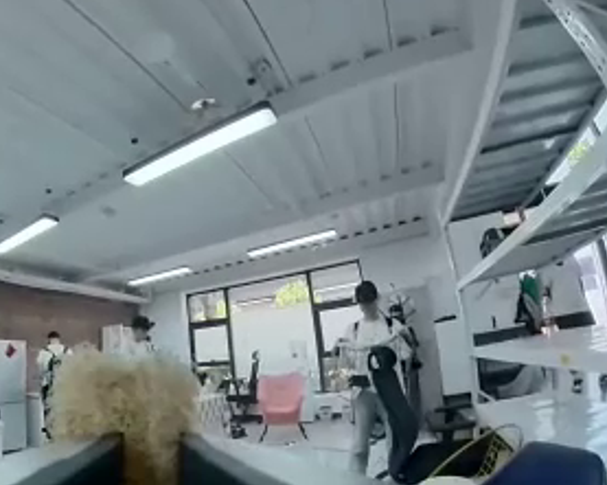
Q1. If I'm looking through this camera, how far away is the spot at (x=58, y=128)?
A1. 1.98 metres

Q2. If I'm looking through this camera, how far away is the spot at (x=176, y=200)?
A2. 3.52 metres

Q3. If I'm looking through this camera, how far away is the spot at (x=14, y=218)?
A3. 2.80 metres

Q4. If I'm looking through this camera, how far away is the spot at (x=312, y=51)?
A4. 2.18 metres

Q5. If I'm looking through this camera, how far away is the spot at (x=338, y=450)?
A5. 3.61 metres

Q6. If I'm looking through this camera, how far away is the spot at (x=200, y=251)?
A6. 4.50 metres

